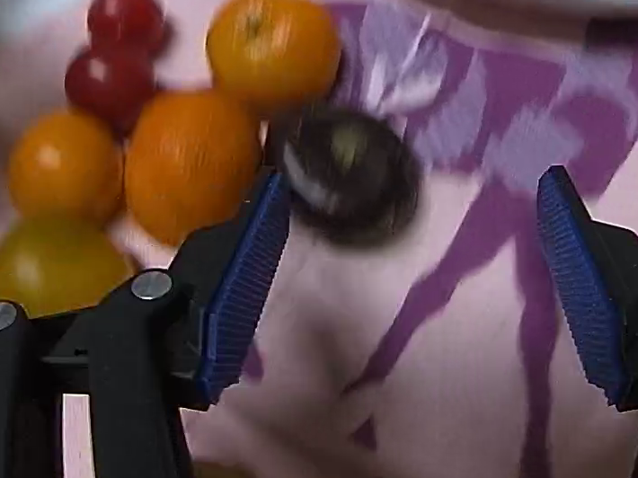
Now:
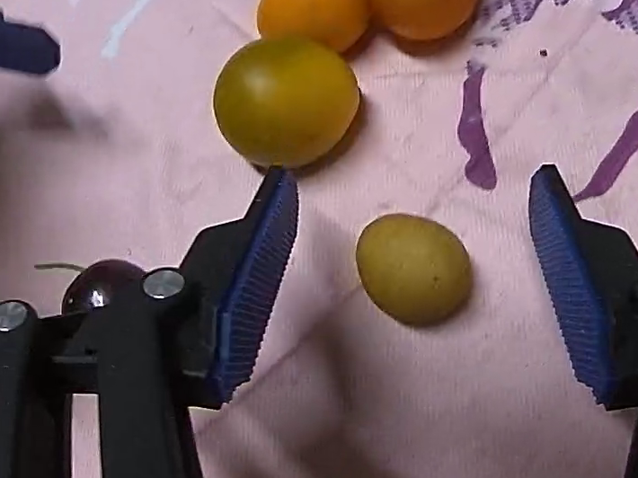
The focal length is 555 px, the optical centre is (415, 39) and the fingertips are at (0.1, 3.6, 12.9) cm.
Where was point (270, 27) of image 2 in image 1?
[24, 205]
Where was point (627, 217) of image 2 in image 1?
[411, 409]
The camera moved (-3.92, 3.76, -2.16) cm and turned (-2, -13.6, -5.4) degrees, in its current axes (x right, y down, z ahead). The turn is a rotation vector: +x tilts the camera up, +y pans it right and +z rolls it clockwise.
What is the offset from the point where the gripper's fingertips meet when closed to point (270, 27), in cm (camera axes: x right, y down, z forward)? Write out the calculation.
Match in image 1: (24, 205)
Lens distortion: too large to triangulate
Depth by eye ~ 17.2 cm
Right of the camera = (x - centre x) * depth / focal length = (270 - 415) * 17.2 / 555 = -4.5 cm
Down from the camera = (y - centre y) * depth / focal length = (27 - 39) * 17.2 / 555 = -0.4 cm
Offset = (right, down, depth) - fingertips = (-4.5, -0.4, 17.2) - (0.1, 3.6, 12.9) = (-4.6, -4.0, 4.3) cm
If I closed now, would that point be between the fingertips? no
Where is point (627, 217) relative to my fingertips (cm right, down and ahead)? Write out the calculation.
Match in image 1: (411, 409)
Lens distortion: too large to triangulate
Depth by eye ~ 13.7 cm
Right of the camera ~ 5.8 cm
Down from the camera ~ 4.8 cm
Offset = (right, down, depth) - fingertips = (5.8, 4.8, 13.7) - (0.1, 3.6, 12.9) = (5.7, 1.2, 0.8) cm
If I closed now, would that point be between the fingertips? no
